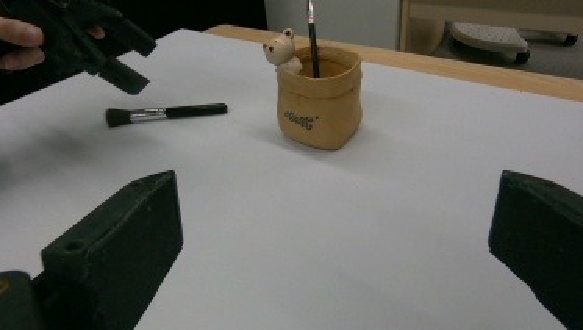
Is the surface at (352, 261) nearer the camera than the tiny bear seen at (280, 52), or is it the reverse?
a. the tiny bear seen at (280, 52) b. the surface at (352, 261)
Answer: b
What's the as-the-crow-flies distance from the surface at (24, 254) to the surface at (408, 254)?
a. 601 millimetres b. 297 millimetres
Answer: b
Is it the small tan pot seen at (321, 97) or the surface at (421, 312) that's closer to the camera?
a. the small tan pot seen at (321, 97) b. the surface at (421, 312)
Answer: b
